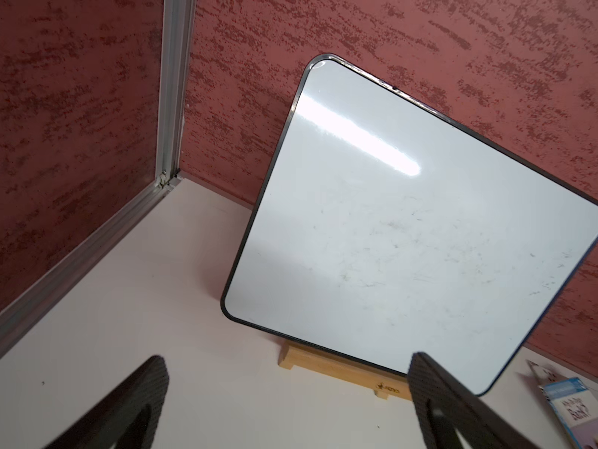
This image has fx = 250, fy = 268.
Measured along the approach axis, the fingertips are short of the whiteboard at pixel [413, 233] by 197 millimeters.
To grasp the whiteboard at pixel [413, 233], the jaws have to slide right.
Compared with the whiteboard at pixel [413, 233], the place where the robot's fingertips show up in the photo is lower.
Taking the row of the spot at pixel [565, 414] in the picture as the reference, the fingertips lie above it.
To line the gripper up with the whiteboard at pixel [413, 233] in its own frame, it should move 148 millimeters to the right and 56 millimeters down.
